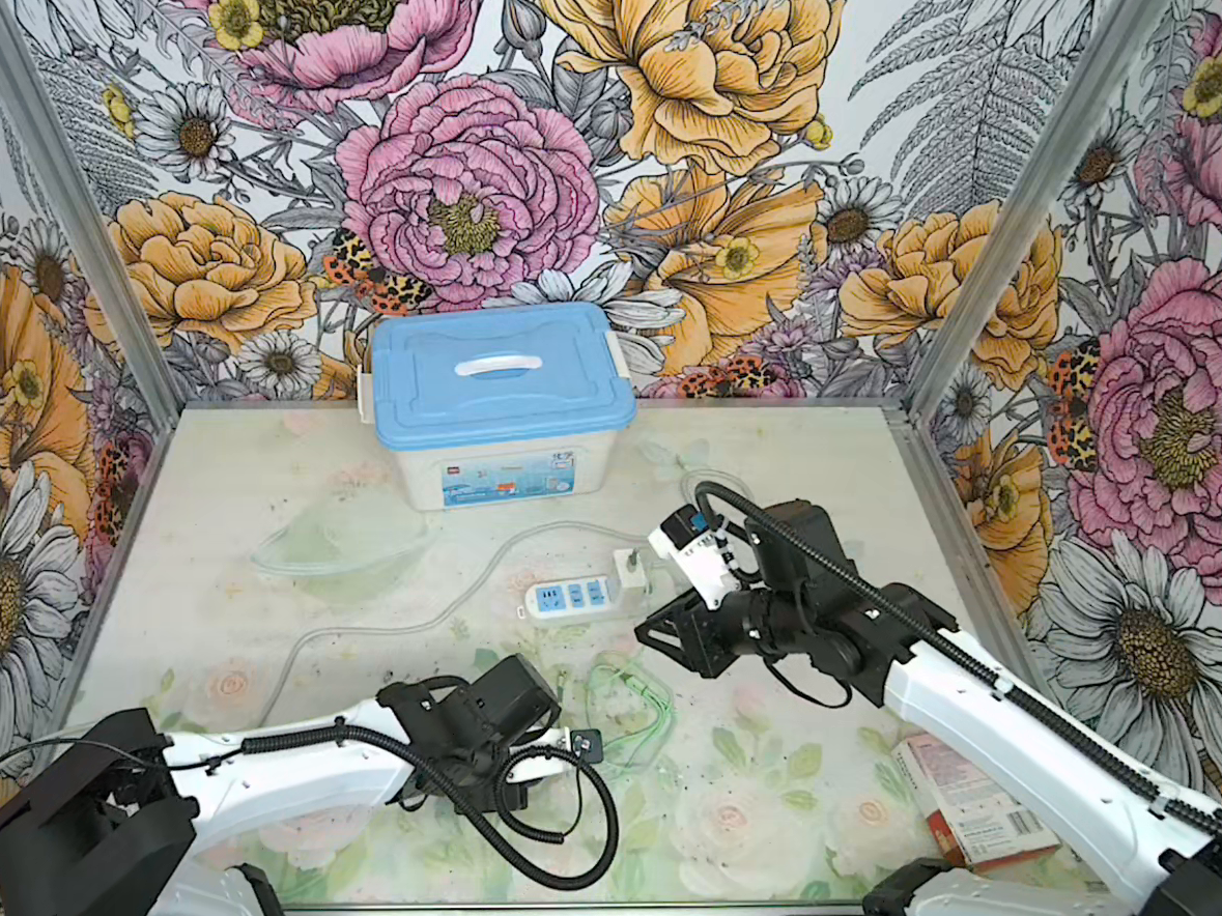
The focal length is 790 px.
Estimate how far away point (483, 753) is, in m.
0.688
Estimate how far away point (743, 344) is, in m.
1.199
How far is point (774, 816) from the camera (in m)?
0.849
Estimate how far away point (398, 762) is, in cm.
56.4
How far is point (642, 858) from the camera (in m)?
0.820
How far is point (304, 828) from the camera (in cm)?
84.1
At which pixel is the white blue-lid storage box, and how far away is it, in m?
(477, 405), 0.999 m
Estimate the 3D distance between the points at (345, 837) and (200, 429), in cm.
67.8
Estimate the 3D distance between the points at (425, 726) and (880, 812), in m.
0.548
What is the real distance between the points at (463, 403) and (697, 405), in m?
0.473
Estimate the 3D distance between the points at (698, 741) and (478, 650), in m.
0.277
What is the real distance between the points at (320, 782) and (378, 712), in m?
0.078
